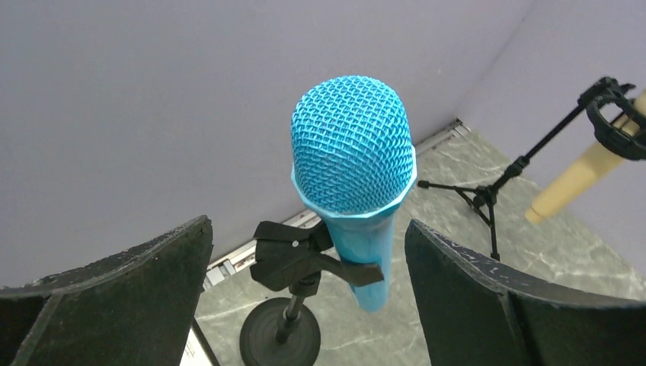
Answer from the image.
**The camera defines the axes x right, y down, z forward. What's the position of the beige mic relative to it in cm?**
(31.0, -2.7, 36.2)

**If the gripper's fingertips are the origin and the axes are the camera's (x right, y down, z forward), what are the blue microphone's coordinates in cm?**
(1.6, -2.3, -4.0)

